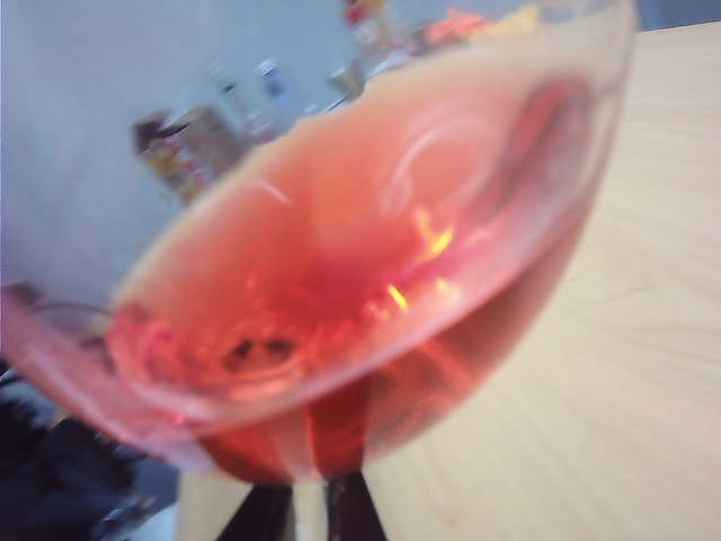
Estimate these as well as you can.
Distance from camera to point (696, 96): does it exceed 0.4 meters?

yes

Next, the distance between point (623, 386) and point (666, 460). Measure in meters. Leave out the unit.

0.056

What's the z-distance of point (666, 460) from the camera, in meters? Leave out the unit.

0.266

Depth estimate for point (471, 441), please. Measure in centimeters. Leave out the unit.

35.1

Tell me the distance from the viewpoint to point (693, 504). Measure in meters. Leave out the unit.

0.242

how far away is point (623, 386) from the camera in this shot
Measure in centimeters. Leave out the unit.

31.5

